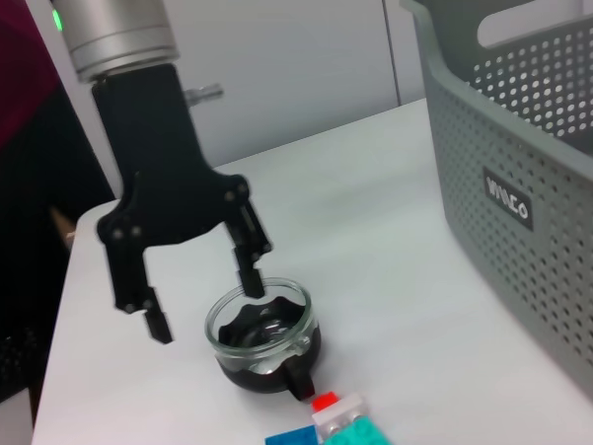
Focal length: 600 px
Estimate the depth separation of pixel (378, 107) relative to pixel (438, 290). 33.3 centimetres.
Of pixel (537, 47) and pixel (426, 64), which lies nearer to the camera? Pixel (426, 64).
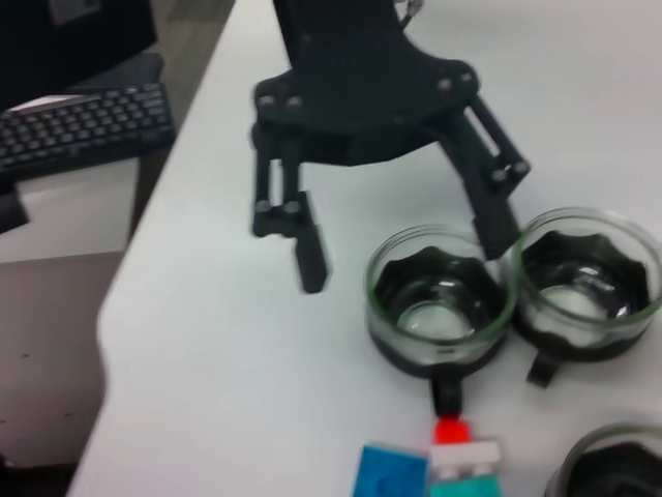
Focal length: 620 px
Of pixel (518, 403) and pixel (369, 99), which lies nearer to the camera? Pixel (369, 99).
